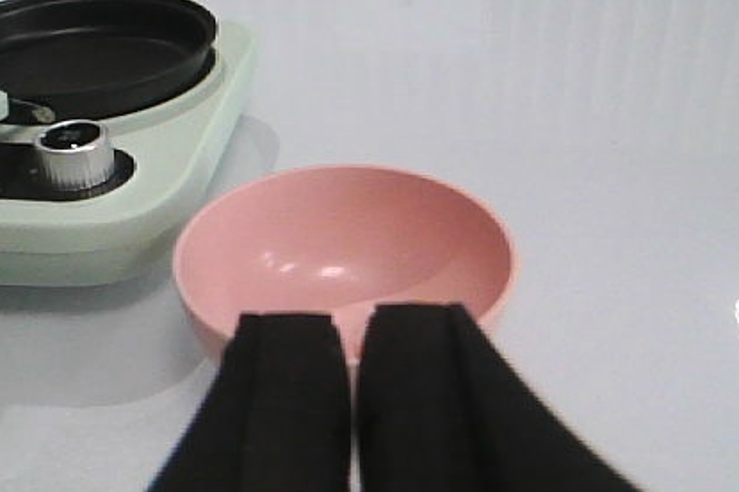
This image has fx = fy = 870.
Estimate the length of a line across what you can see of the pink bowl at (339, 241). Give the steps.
Real size ≈ 13.0 cm
Edges: (173, 264), (515, 264)
Apparent size = 515 - 173 = 342 px
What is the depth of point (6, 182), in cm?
38.7
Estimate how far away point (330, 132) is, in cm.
55.6
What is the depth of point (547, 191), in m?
0.490
